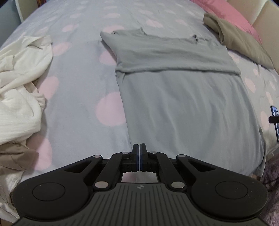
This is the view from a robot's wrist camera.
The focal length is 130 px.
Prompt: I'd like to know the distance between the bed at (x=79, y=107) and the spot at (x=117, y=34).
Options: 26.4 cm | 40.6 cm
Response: 26.4 cm

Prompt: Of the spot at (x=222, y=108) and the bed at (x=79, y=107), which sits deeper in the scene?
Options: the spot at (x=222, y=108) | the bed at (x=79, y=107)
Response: the spot at (x=222, y=108)

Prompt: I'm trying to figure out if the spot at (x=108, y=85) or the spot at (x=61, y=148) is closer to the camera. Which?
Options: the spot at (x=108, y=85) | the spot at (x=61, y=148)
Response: the spot at (x=61, y=148)

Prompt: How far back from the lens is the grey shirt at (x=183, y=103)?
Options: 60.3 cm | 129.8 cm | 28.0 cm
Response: 28.0 cm

